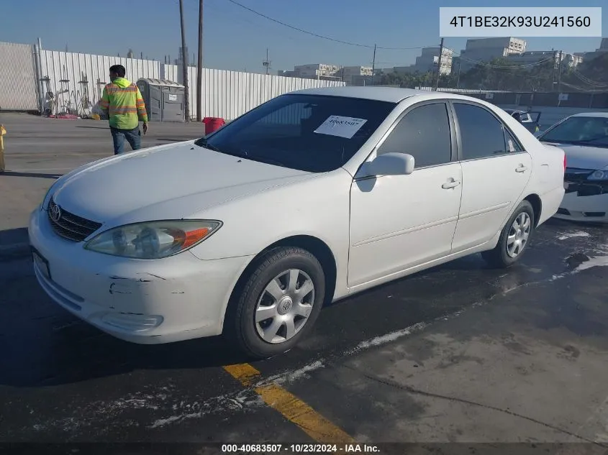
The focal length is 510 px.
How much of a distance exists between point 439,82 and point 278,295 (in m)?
77.4

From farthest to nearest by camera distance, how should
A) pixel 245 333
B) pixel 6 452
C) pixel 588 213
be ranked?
pixel 588 213
pixel 245 333
pixel 6 452

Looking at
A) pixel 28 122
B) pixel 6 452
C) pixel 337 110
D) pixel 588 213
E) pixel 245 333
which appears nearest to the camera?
pixel 6 452

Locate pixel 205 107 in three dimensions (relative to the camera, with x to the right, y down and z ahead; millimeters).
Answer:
(-5867, -7152, 30062)

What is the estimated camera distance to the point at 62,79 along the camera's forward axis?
79.4 ft

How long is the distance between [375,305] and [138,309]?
2.05 m

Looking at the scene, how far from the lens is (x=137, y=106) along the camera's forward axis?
298 inches

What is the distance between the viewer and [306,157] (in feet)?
11.6

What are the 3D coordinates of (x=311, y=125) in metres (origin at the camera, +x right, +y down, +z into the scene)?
(0.06, -0.79, 3.93)

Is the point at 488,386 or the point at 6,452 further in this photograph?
the point at 488,386

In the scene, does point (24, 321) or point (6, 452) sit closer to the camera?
point (6, 452)

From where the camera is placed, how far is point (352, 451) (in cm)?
240

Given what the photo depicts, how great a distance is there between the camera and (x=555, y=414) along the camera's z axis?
2.77m

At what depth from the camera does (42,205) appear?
11.0ft

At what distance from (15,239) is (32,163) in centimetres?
501

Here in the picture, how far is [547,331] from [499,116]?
2032 mm

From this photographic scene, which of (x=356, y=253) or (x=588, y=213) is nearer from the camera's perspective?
(x=356, y=253)

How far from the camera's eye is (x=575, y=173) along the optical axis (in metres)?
6.73

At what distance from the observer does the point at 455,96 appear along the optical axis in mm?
4363

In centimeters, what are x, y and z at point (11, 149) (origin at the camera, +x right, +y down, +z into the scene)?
(-655, -176, 1132)

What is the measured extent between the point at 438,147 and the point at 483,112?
915 mm

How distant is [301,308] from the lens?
3.18 m

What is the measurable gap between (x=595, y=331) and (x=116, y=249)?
11.4ft
